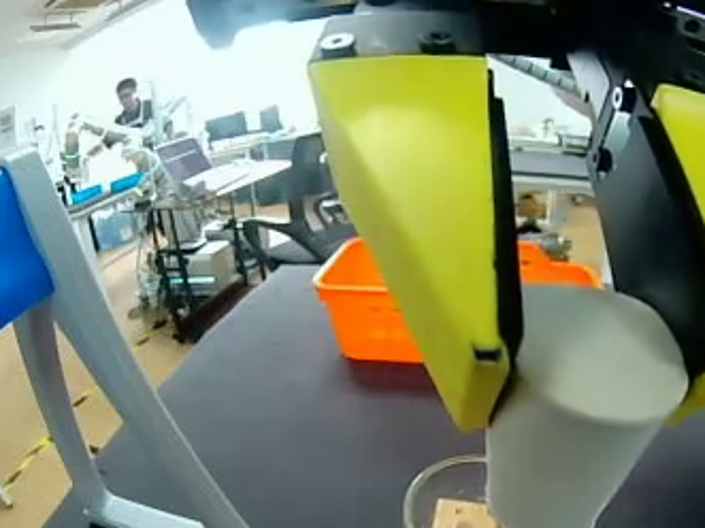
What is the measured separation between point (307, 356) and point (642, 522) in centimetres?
36.4

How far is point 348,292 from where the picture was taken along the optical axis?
1.397ft

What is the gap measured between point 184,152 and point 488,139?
7.632 feet

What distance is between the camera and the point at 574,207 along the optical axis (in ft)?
13.453

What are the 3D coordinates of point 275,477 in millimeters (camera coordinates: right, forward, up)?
(-65, 323, -163)

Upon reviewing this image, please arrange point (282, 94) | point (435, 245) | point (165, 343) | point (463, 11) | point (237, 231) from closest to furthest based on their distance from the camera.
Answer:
point (435, 245) → point (463, 11) → point (165, 343) → point (237, 231) → point (282, 94)

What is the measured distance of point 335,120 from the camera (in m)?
0.081

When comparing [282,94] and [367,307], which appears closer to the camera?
[367,307]

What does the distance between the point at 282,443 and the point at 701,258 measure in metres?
0.357

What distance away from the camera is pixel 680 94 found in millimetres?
71

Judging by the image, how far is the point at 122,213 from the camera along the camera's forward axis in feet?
14.667

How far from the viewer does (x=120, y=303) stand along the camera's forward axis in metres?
2.896

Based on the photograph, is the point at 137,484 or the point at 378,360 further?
the point at 378,360

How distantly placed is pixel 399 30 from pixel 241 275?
2.731m

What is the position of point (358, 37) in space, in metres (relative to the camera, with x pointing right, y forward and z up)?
(-0.001, 0.089, 0.049)

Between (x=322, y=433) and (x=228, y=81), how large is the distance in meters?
6.038

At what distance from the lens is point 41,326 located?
214 mm

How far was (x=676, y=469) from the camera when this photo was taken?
10.43 inches

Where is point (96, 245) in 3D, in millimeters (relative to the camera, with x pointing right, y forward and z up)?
(-2878, 4555, 380)

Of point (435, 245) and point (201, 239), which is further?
point (201, 239)

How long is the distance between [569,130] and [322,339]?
16.298ft

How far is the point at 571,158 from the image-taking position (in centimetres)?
201.4

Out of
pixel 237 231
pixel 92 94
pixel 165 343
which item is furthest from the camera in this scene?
pixel 92 94
